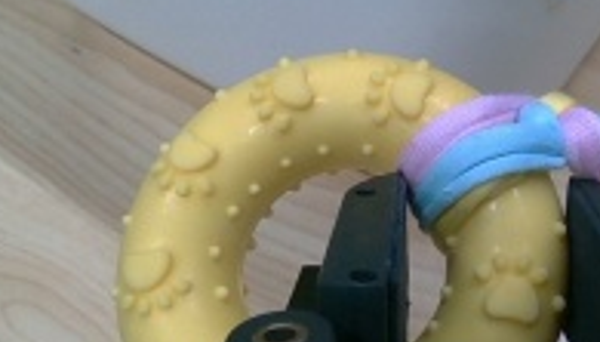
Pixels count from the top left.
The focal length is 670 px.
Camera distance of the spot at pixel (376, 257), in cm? 7.8 cm
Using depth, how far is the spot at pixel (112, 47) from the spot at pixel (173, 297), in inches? 10.7 in
